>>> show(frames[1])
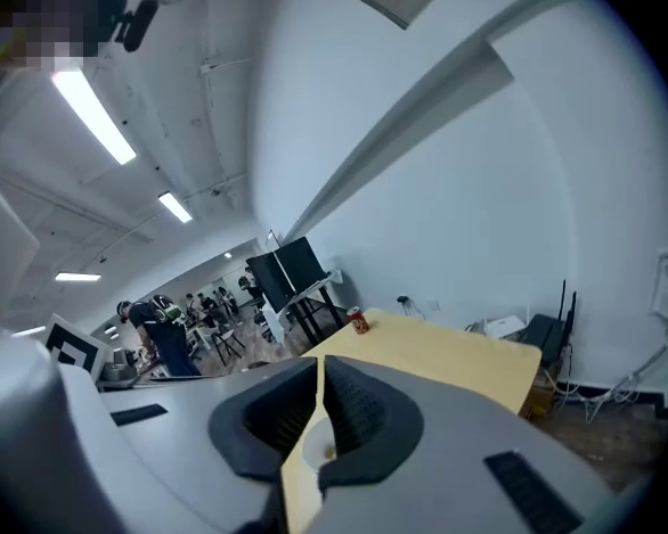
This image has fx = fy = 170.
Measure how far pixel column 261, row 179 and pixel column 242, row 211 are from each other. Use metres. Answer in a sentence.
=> From pixel column 261, row 179 to pixel column 242, row 211 it is 2.12 m.
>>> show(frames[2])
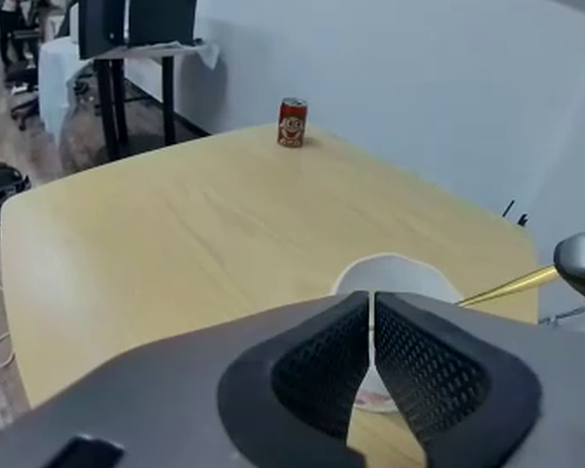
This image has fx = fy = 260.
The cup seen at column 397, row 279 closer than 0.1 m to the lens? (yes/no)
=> No
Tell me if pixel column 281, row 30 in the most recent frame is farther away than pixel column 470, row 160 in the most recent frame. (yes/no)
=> Yes
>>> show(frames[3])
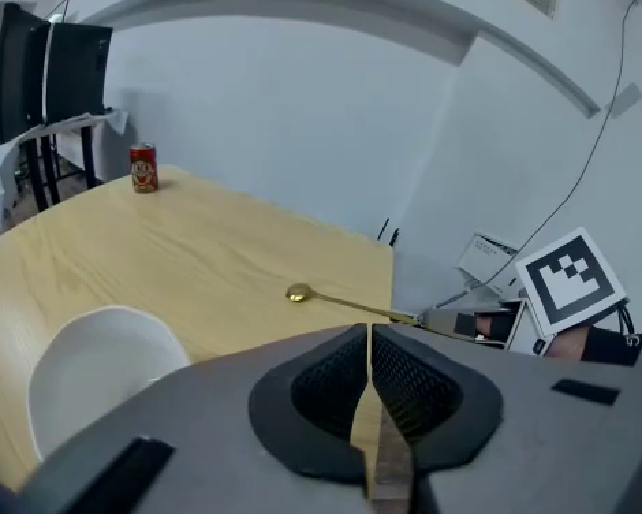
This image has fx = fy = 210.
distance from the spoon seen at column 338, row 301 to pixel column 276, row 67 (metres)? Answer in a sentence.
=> Between the spoon seen at column 338, row 301 and pixel column 276, row 67, the distance is 0.98 m.
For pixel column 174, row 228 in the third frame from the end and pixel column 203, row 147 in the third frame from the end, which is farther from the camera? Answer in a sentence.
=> Looking at pixel column 174, row 228 in the third frame from the end and pixel column 203, row 147 in the third frame from the end, the one further back is pixel column 174, row 228 in the third frame from the end.
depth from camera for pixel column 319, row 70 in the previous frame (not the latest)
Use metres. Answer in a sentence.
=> Pixel column 319, row 70 in the previous frame (not the latest) has a depth from the camera of 1.05 m.
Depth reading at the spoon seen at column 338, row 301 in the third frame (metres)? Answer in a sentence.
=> In camera coordinates, the spoon seen at column 338, row 301 in the third frame has a depth of 0.26 m.
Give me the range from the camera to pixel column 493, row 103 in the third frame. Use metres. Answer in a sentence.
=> From where the picture was taken, pixel column 493, row 103 in the third frame is about 0.46 m away.
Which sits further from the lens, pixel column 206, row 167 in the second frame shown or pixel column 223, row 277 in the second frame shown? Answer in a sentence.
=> In terms of distance to the camera, between pixel column 223, row 277 in the second frame shown and pixel column 206, row 167 in the second frame shown the larger belongs to pixel column 206, row 167 in the second frame shown.
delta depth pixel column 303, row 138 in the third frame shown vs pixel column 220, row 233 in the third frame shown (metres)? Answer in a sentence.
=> The extra depth of pixel column 303, row 138 in the third frame shown over pixel column 220, row 233 in the third frame shown is 0.51 m.
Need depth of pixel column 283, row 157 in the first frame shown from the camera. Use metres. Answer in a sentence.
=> Pixel column 283, row 157 in the first frame shown lies at roughly 1.50 m from the camera.
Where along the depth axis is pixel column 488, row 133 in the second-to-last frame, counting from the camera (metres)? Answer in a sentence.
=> Measured from the camera, pixel column 488, row 133 in the second-to-last frame is 0.72 m away.
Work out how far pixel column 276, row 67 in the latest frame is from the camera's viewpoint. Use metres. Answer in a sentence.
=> Pixel column 276, row 67 in the latest frame has a depth from the camera of 0.68 m.
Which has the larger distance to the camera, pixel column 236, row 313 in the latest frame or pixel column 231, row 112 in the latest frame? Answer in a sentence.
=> Of the pair pixel column 236, row 313 in the latest frame and pixel column 231, row 112 in the latest frame, the one farther out is pixel column 231, row 112 in the latest frame.
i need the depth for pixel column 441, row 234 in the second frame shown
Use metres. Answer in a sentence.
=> Seen from the camera, pixel column 441, row 234 in the second frame shown lies at a depth of 0.35 m.
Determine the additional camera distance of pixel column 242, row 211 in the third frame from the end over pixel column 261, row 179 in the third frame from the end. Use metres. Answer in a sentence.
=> Seen from the camera, pixel column 242, row 211 in the third frame from the end lies further off than pixel column 261, row 179 in the third frame from the end by about 1.68 m.
